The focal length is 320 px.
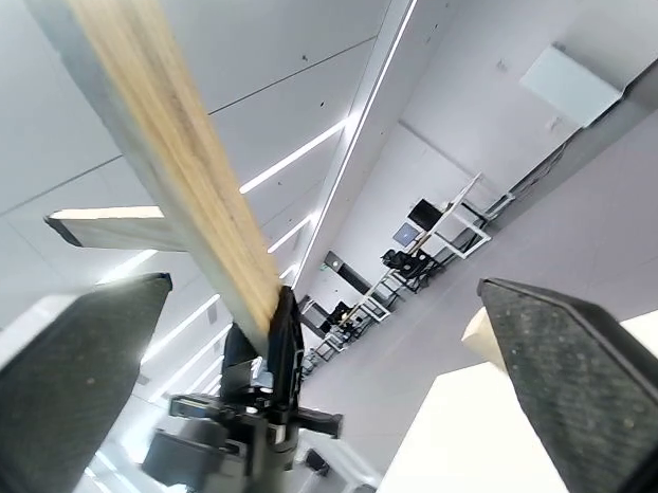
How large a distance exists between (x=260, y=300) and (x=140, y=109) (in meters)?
0.126

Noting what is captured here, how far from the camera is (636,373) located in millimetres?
47

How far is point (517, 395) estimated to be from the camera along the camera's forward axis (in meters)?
0.074

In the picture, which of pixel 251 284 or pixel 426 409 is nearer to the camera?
pixel 251 284

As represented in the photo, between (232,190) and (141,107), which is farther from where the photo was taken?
(232,190)

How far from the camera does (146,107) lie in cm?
13.5

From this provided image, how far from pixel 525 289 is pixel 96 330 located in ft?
0.296

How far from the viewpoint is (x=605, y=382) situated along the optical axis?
5.1 centimetres

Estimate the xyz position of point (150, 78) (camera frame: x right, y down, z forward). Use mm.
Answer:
(-74, -70, 137)

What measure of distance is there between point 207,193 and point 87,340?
0.118 metres

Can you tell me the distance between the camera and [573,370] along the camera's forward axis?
5.7 centimetres

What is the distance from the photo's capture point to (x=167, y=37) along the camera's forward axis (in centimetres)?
14.4

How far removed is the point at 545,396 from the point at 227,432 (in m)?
0.189

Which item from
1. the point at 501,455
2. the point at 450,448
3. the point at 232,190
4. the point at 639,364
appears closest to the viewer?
the point at 639,364

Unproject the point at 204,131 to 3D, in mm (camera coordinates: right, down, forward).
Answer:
(-63, -58, 166)

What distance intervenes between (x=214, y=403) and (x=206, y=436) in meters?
0.029

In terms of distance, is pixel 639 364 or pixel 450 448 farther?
pixel 450 448

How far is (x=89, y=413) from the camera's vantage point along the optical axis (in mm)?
59

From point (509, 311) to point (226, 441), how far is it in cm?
18.1

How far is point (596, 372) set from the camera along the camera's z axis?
53 mm

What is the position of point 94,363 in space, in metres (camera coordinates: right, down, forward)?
(-0.045, 0.022, 0.060)

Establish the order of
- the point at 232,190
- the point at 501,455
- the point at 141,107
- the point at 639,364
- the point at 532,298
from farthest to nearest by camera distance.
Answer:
the point at 501,455 > the point at 232,190 > the point at 141,107 > the point at 532,298 > the point at 639,364

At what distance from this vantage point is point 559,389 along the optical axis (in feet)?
0.198
